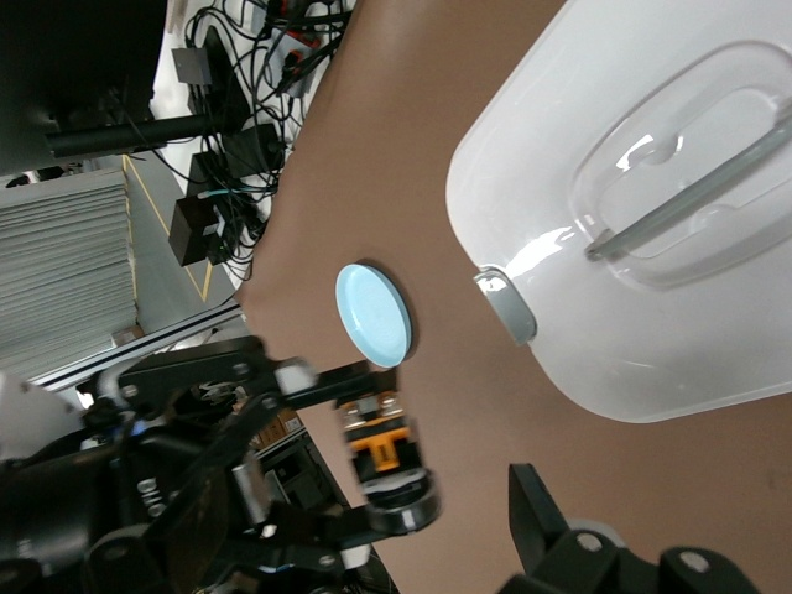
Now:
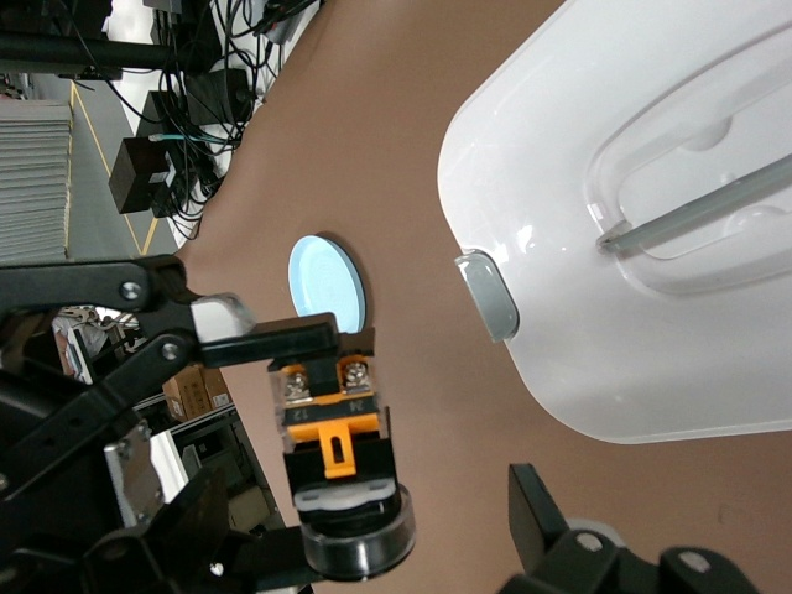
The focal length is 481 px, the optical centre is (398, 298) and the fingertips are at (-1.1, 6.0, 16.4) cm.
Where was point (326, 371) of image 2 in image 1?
[369, 404]
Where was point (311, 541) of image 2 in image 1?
[373, 513]
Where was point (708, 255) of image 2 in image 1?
[683, 250]
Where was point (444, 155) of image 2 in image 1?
[450, 188]
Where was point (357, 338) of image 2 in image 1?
[387, 378]
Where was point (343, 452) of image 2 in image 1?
[387, 454]
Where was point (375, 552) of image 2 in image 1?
[417, 515]
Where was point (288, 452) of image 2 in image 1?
[354, 457]
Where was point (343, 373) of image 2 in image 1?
[380, 404]
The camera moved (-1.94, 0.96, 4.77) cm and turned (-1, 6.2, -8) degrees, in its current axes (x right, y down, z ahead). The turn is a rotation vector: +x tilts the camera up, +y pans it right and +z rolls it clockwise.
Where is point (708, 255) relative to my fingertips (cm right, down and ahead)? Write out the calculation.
Match in image 1: (683, 250)
Lens distortion: small
Without the rotation = (683, 250) rotated by (1, -6.2, 8) degrees = (621, 279)
Parallax in x = 621 − 708 = -87 px
Pixels from centre = 621 − 398 = 223 px
Depth = (focal length × move right − pixels from centre × move ahead) / parallax = (481 × (-1.94) − 223 × 4.77) / (-87) = (-933.14 − 1063.71) / (-87) = -1996.85 / (-87) = 23.0 cm
Right of the camera ≈ 15.0 cm
Down from the camera ≈ -2.1 cm
Offset = (right, down, depth) − fingertips = (15.0, -2.1, 23.0) − (-1.1, 6.0, 16.4) = (16.1, -8.1, 6.6) cm
Would the fingertips close on that exact spot? no
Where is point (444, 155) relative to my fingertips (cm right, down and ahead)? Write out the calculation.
Match in image 1: (450, 188)
Lens distortion: small
Without the rotation = (450, 188) rotated by (1, -6.2, 8) degrees = (413, 185)
Parallax in x = 413 − 444 = -31 px
Pixels from centre = 413 − 398 = 15 px
Depth = (focal length × move right − pixels from centre × move ahead) / parallax = (481 × (-1.94) − 15 × 4.77) / (-31) = (-933.14 − 71.55) / (-31) = -1004.69 / (-31) = 32.4 cm
Right of the camera = (x − centre x) × depth / focal length = (444 − 398) × 32.4 / 481 = 3.1 cm
Down from the camera = (y − centre y) × depth / focal length = (155 − 298) × 32.4 / 481 = -9.6 cm
Offset = (right, down, depth) − fingertips = (3.1, -9.6, 32.4) − (-1.1, 6.0, 16.4) = (4.2, -15.6, 16.0) cm
Would the fingertips close on that exact spot? no
